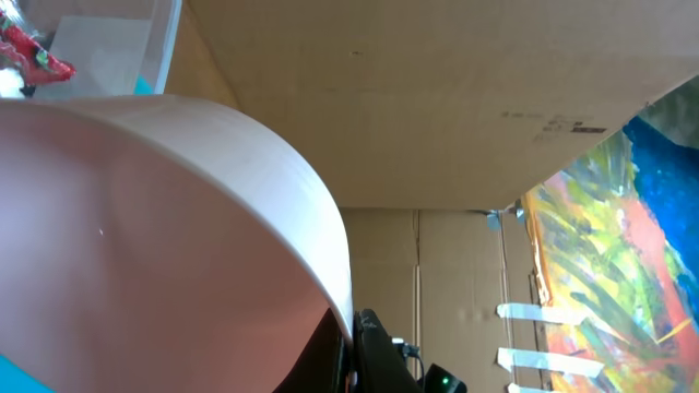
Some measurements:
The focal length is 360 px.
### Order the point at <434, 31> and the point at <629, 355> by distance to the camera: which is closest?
point at <434, 31>

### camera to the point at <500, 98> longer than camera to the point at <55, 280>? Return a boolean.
True

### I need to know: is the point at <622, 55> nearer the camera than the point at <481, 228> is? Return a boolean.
True

